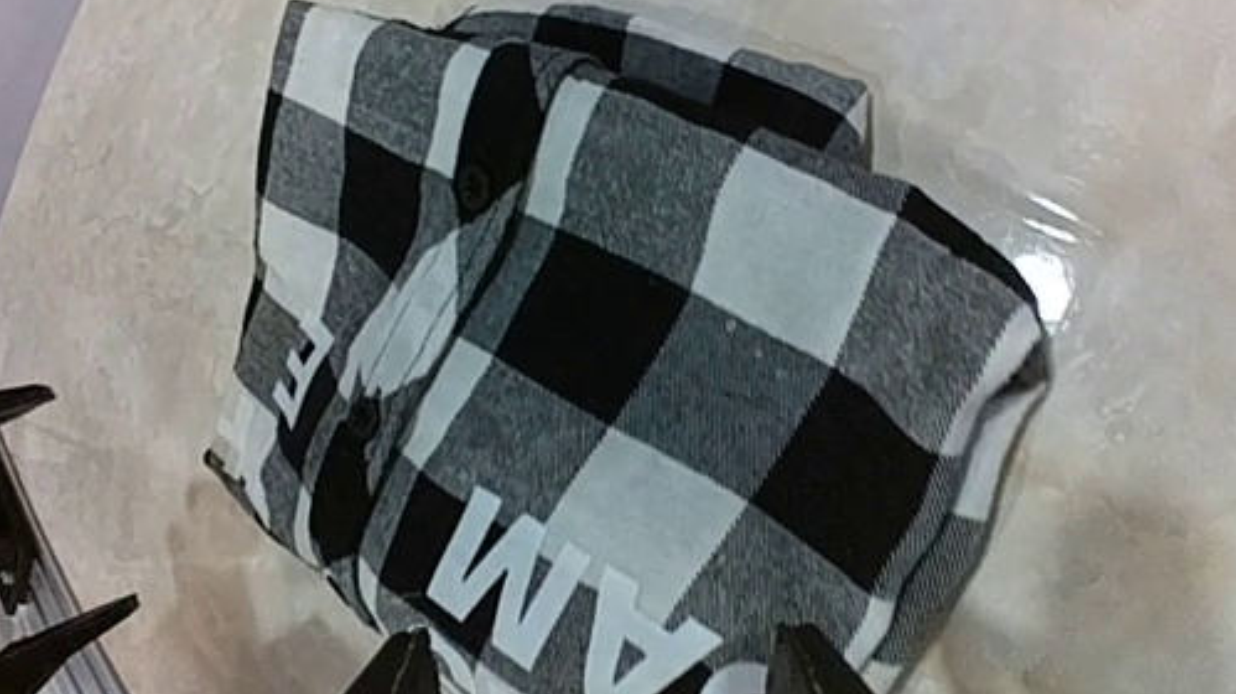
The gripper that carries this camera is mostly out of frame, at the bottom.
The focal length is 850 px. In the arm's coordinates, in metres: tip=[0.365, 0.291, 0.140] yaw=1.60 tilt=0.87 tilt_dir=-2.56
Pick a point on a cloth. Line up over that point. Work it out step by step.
Cloth: at (620, 385)
Where the gripper would land: (829, 571)
Gap right in the picture ≈ -0.047 m
Gap up in the picture ≈ 0.045 m
Picture right, in the arm's axes = (cos(yaw), sin(yaw)) = (cos(1.60), sin(1.60)) = (-0.029, 1.000)
Picture up, in the arm's axes = (-sin(yaw), cos(yaw)) = (-1.000, -0.029)
Move = gap right × picture right + gap up × picture up = -0.047 × (-0.029, 1.000) + 0.045 × (-1.000, -0.029) = (-0.044, -0.048) m
Goal = tip + move = (0.365, 0.291) + (-0.044, -0.048) = (0.321, 0.243) m
Length of the move = √((-0.044)² + (-0.048)²) = 0.065 m
Lined up before the move (within 0.02 m)? 0.065 ≥ 0.02, so no
